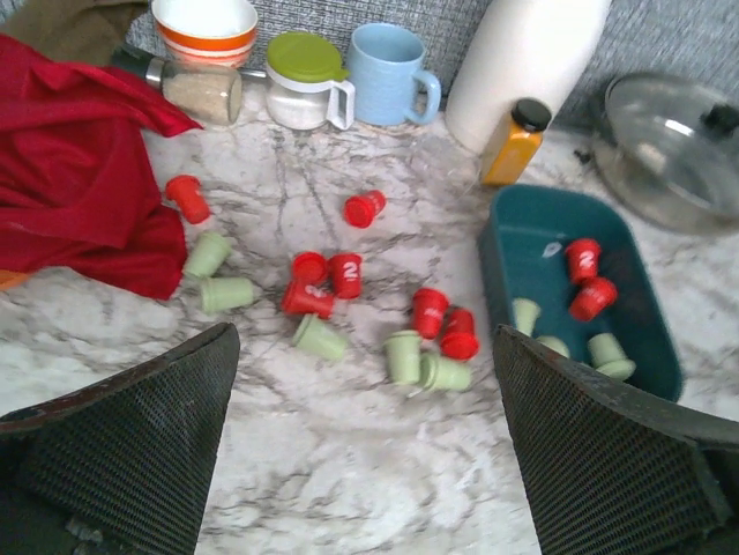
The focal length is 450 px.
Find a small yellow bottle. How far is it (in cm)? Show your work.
Position in the image: (514, 143)
Edge pixels: (487, 184), (540, 103)
Span in pixels = sqrt((540 - 487)^2 + (184 - 103)^2) = 97 px
Physical span: about 10.8 cm
Depth = focal length * physical span / span in pixels = 450 * 10.8 / 97 = 50.1 cm
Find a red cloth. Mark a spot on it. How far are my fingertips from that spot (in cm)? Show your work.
Where the fingertips would meet: at (350, 333), depth: about 15.0 cm
Red cloth: at (81, 199), depth: about 34.7 cm
Forward = object depth - fingertip depth = 34.7 - 15.0 = 19.7 cm
Right of the fingertips: about -21.7 cm
Down from the fingertips: about -8.0 cm
Straight-line distance = sqrt(forward^2 + right^2 + down^2) = sqrt(19.7^2 + (-21.7)^2 + (-8.0)^2) = 30.4 cm
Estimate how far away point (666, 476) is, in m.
0.063
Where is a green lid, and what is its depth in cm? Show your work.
Position in the image: (301, 57)
Edge pixels: (267, 57), (340, 57)
Span in pixels = 340 - 267 = 73 px
Physical span: about 8.2 cm
Depth = focal length * physical span / span in pixels = 450 * 8.2 / 73 = 50.5 cm
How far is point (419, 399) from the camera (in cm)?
40.9
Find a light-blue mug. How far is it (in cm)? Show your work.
Position in the image: (386, 98)
Edge pixels: (393, 24), (393, 124)
Span in pixels = 124 - 24 = 100 px
Physical span: about 11.9 cm
Depth = focal length * physical span / span in pixels = 450 * 11.9 / 100 = 53.5 cm
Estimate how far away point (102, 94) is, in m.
0.426
